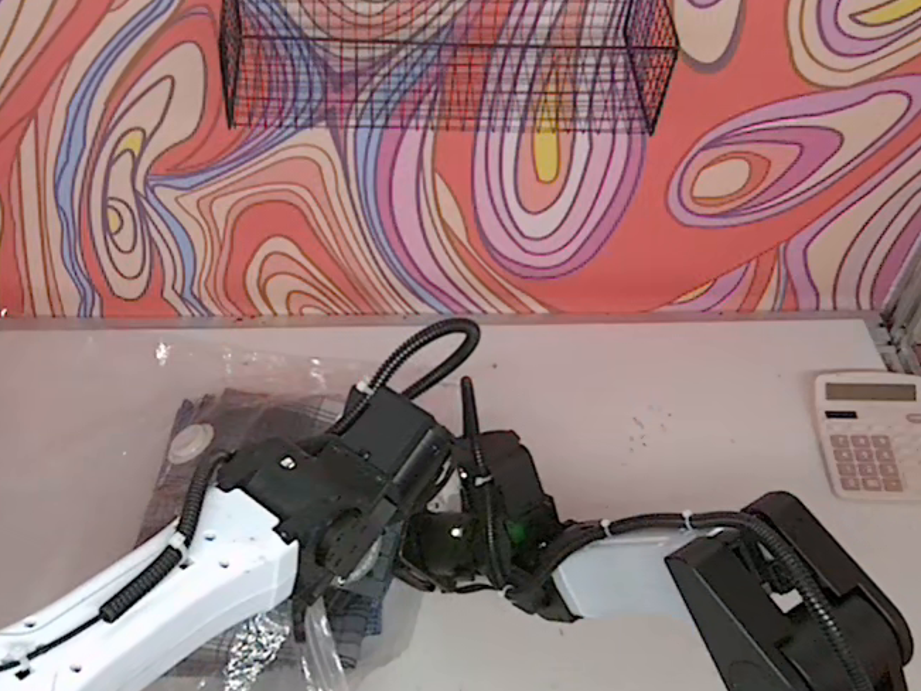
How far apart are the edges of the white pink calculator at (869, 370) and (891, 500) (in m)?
0.151
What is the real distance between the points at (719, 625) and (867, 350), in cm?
75.4
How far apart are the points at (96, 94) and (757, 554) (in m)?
0.771
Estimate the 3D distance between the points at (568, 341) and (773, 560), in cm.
60.3
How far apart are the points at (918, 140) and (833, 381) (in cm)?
26.5
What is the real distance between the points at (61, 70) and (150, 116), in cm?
9.6
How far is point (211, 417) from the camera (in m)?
1.069
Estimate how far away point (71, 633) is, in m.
0.483
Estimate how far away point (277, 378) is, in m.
1.158
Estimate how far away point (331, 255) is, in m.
1.192
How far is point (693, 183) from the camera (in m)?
1.135
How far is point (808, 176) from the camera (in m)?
1.122
